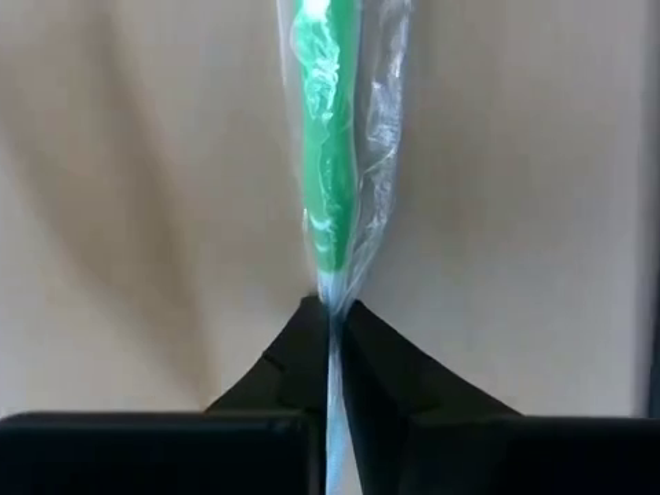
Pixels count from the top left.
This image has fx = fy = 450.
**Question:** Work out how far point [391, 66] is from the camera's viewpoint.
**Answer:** The camera is 3.8 inches from point [391, 66].

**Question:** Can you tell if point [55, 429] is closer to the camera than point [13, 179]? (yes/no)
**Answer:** yes

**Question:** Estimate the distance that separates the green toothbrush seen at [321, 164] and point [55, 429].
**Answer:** Around 3.0 inches, point to point.

